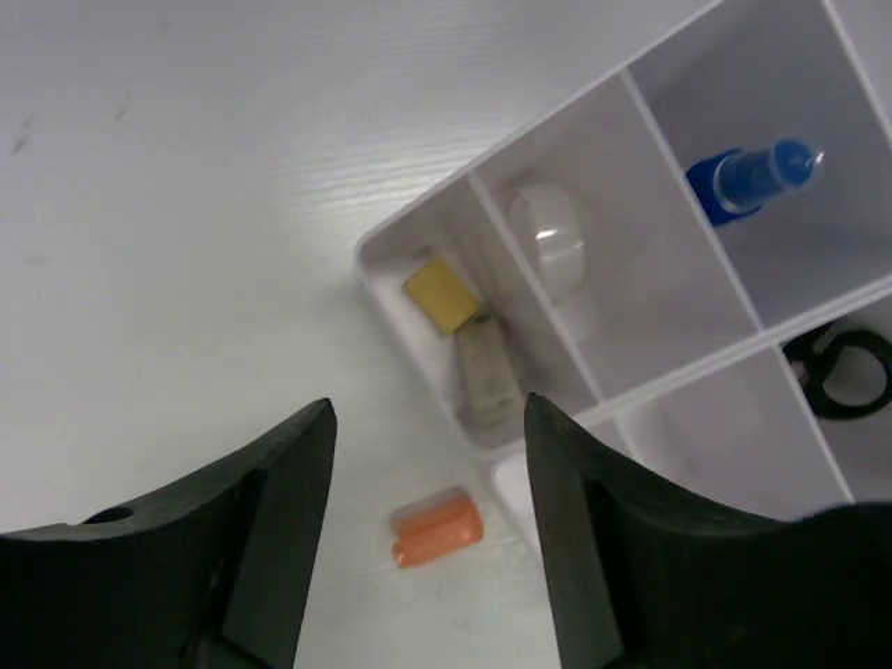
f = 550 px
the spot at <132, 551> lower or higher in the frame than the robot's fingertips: lower
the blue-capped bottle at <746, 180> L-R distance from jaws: 0.093 metres right
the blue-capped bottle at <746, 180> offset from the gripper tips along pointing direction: 0.058 metres
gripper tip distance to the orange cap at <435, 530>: 0.136 metres
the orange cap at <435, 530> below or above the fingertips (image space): below
